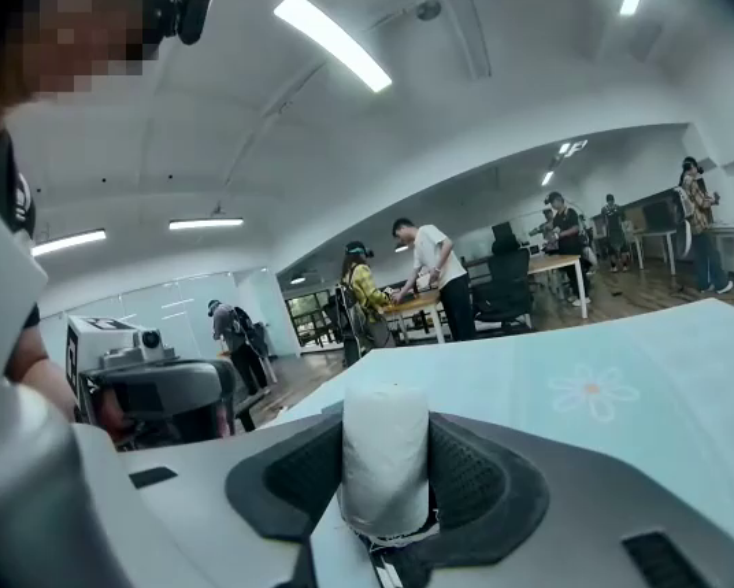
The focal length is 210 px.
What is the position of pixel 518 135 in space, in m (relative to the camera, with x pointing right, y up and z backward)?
(1.812, 2.039, -1.863)

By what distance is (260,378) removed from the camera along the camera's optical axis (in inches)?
119.55

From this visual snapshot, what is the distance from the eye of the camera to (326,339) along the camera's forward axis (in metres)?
5.387

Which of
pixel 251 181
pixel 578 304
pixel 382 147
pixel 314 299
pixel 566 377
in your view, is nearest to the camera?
pixel 566 377

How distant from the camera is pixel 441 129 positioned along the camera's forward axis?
2373 millimetres

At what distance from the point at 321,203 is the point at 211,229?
2509 mm

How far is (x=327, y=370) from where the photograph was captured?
3244 mm

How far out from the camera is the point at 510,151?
197.3 centimetres

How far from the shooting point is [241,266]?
441.3 cm

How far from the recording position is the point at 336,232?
12.204ft

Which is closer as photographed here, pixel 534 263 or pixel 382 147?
pixel 534 263

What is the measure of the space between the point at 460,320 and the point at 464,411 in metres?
1.654

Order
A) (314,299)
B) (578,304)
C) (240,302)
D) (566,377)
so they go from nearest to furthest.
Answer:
(566,377), (578,304), (240,302), (314,299)

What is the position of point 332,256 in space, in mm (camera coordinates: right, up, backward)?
(-1018, 1077, -6008)

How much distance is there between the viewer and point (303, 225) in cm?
416.8

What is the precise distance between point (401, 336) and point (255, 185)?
3938mm

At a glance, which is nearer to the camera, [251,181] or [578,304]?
[578,304]

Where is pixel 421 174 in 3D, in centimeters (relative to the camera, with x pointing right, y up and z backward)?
(73.4, 170.2, -268.5)

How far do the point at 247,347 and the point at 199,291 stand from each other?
1.858m

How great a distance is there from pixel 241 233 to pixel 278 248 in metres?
0.948

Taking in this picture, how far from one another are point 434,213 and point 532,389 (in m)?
6.230

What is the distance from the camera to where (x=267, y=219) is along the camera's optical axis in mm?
4924

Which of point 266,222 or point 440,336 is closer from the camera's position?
point 440,336
